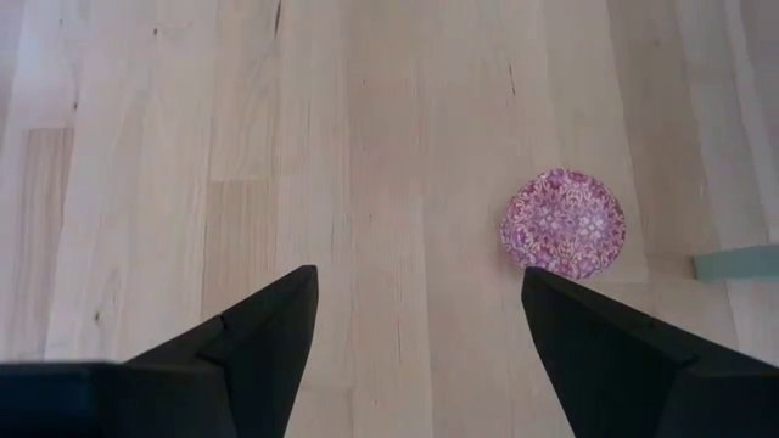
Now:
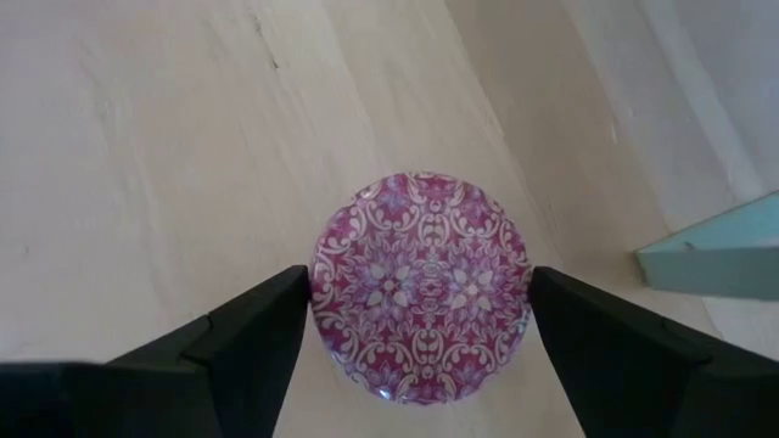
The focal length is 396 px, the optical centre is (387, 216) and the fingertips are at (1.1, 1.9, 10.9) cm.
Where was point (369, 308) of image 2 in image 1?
[539, 226]
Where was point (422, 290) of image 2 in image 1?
[565, 223]
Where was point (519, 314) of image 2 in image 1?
[615, 244]
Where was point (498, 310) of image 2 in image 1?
[604, 239]
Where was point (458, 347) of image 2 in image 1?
[581, 253]
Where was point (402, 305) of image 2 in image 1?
[554, 228]
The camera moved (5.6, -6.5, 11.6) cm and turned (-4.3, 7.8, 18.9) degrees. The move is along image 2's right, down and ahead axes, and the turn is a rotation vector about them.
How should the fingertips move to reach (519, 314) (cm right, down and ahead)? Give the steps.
Same point in image 1: (615, 244)
Lens distortion: small
Without the rotation = (615, 244) rotated by (4.3, -7.8, -18.9) degrees = (542, 152)
Disparity in y = 152 - 314 = -162 px
Pixels from centre = 152 - 216 = -64 px
Depth = (focal length · move down - pixels from centre · move ahead) / disparity = (396 · (-6.5) - (-64) · 11.6) / (-162) = (-2574 - (-742.4)) / (-162) = -1831.6 / (-162) = 11.3 cm
Right of the camera = (x - centre x) · depth / focal length = (519 - 387) · 11.3 / 396 = 3.8 cm
Down from the camera = (y - centre y) · depth / focal length = (314 - 216) · 11.3 / 396 = 2.8 cm
From the fingertips = (right, down, depth) - fingertips = (3.8, 2.8, 11.3) - (1.1, 1.9, 10.9) = (2.7, 0.9, 0.4) cm
Is that point where the fingertips would close? maybe
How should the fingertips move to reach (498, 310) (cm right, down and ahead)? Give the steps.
Same point in image 1: (604, 239)
Lens distortion: small
Without the rotation = (604, 239) rotated by (4.3, -7.8, -18.9) degrees = (531, 150)
Disparity in y = 150 - 310 = -160 px
Pixels from centre = 150 - 216 = -66 px
Depth = (focal length · move down - pixels from centre · move ahead) / disparity = (396 · (-6.5) - (-66) · 11.6) / (-160) = (-2574 - (-765.6)) / (-160) = -1808.4 / (-160) = 11.3 cm
Right of the camera = (x - centre x) · depth / focal length = (498 - 387) · 11.3 / 396 = 3.2 cm
Down from the camera = (y - centre y) · depth / focal length = (310 - 216) · 11.3 / 396 = 2.7 cm
From the fingertips = (right, down, depth) - fingertips = (3.2, 2.7, 11.3) - (1.1, 1.9, 10.9) = (2.1, 0.8, 0.4) cm
Is that point where the fingertips would close? maybe
